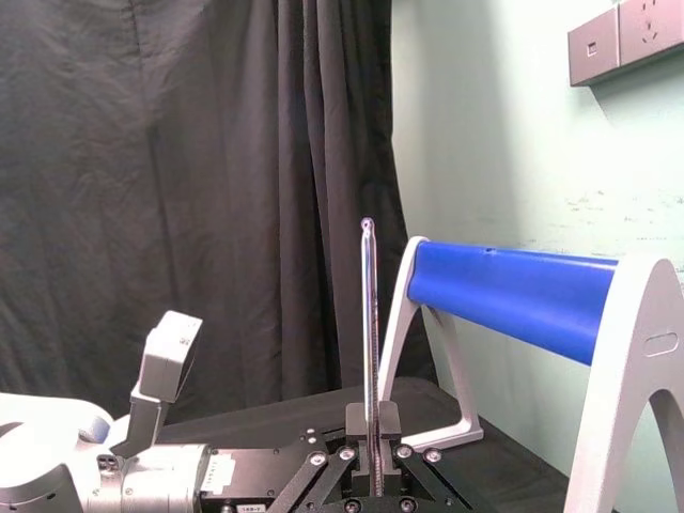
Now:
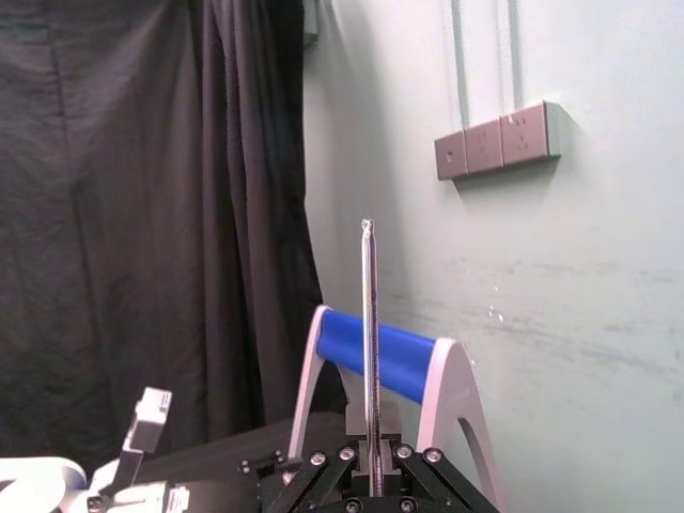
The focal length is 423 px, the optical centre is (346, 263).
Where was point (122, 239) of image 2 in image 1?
[197, 185]
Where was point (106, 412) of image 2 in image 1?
hidden
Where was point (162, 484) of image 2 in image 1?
[199, 449]
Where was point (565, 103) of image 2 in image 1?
out of view
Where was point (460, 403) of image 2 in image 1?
[660, 365]
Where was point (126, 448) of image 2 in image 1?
[136, 394]
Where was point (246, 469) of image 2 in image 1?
[312, 439]
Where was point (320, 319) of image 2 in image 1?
[413, 253]
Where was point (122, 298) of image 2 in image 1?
[197, 247]
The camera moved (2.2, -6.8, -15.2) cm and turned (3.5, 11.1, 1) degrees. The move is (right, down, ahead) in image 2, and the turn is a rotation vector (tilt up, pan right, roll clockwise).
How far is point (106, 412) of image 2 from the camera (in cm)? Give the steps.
Match in image 1: hidden, so can't triangulate
Depth ≈ 121.4 cm
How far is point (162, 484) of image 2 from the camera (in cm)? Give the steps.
Match in image 1: (199, 449)
Lens distortion: small
With the camera's turn undone = (199, 449) rotated by (-3.5, -11.1, -1) degrees = (97, 504)
Shift in x = 97 - 162 = -65 px
Pixels from centre = 97 - 346 = -249 px
Depth = (focal length * move right - pixels from centre * move ahead) / shift = (423 * 2.2 - (-249) * (-15.2)) / (-65) = (930.6 - 3784.8) / (-65) = -2854.2 / (-65) = 43.9 cm
